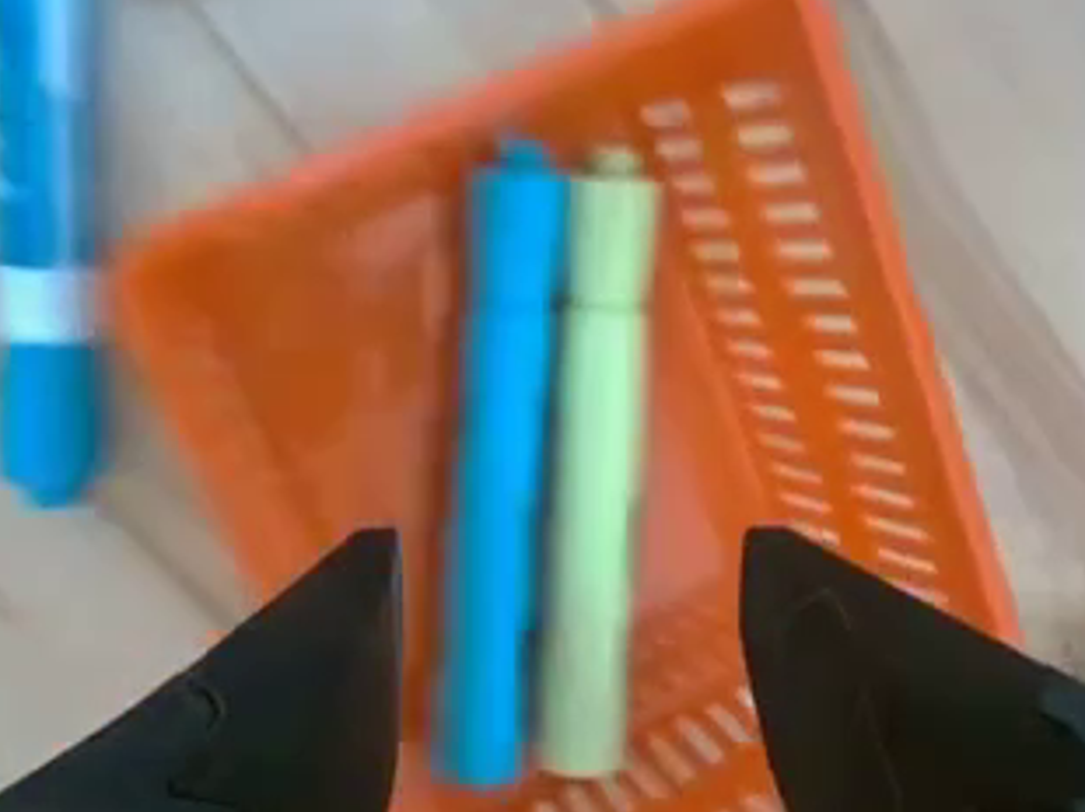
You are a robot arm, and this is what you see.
Operator: Tell me the actual length of the pale green marker located at 610,201.
Robot: Maybe 119 mm.
Operator: Estimate depth: the pale green marker located at 610,201.
Robot: Close to 205 mm.
Operator: I'm wondering whether the pale green marker located at 610,201 is less wide than 37 mm.
Robot: Yes.
